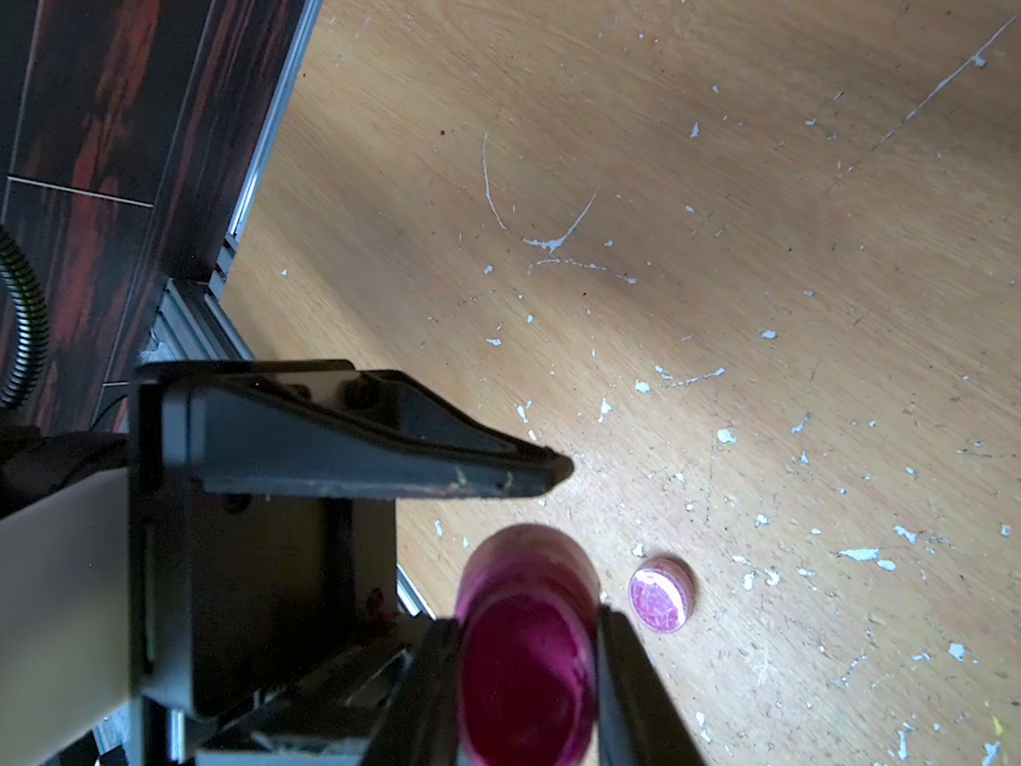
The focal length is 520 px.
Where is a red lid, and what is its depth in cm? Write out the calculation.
Pixel: (659, 582)
Edge pixels: (662, 557), (662, 632)
Size in pixels = 632 − 557 = 75 px
True size ≈ 3.9 cm
Depth = focal length × true size ÷ size in pixels = 520 × 3.9 ÷ 75 = 27.0 cm
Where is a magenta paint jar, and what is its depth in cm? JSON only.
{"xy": [530, 582], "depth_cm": 8.5}
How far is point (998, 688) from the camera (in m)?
0.21
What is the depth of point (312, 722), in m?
0.11
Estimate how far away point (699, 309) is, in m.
0.27
